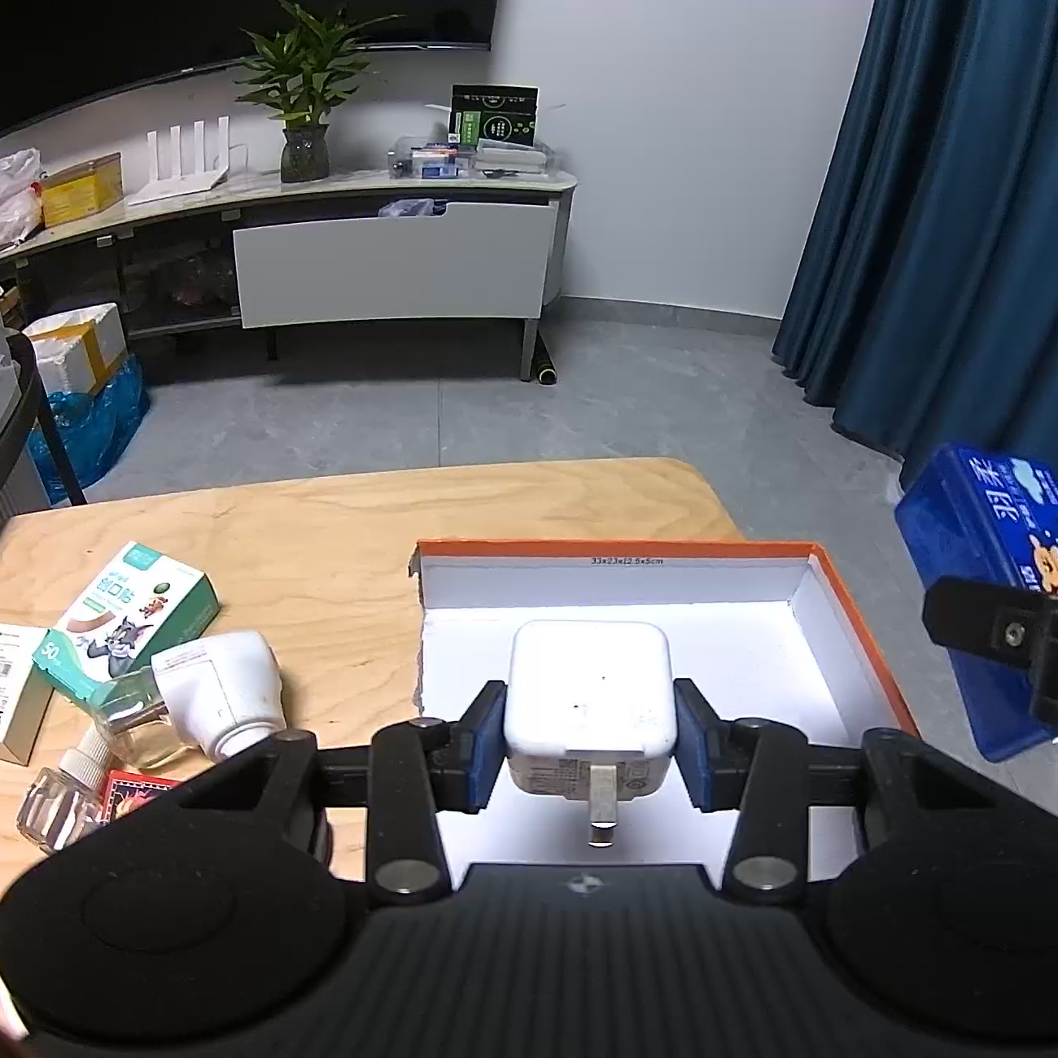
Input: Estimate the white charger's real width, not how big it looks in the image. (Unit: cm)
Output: 3.7 cm
